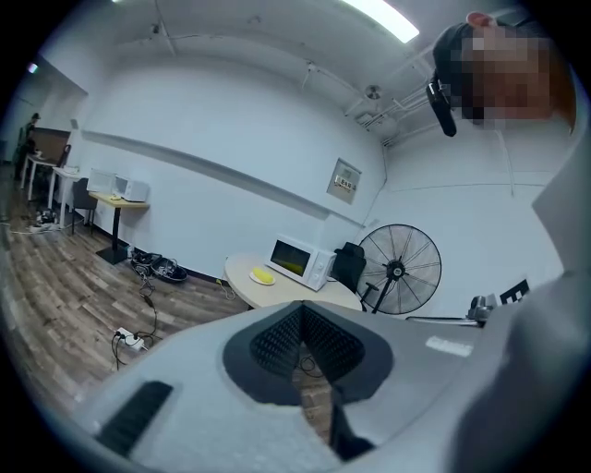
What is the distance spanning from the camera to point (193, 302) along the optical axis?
1180 millimetres

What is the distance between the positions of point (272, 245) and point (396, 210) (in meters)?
1.751

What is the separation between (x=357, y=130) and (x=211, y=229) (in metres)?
2.599

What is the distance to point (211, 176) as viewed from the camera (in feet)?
4.961

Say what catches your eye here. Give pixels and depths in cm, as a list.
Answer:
- small yellow corn cob [264,274]: 74.6 cm

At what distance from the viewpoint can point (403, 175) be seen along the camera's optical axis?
1.694 metres

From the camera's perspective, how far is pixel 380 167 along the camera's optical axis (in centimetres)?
200.8

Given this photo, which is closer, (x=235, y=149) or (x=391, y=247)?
(x=391, y=247)

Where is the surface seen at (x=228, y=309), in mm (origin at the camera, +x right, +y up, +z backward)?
(-759, -822, -1339)

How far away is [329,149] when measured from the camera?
1724mm

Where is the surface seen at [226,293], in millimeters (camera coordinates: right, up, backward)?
(-908, -755, -1601)

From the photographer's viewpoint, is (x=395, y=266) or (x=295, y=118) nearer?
(x=395, y=266)

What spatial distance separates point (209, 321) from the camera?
1.062 m

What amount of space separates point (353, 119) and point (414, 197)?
151.2 centimetres

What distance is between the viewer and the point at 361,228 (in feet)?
6.873

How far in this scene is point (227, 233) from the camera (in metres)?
1.669

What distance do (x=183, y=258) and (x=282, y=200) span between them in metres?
1.546

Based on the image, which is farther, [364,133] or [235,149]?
[364,133]
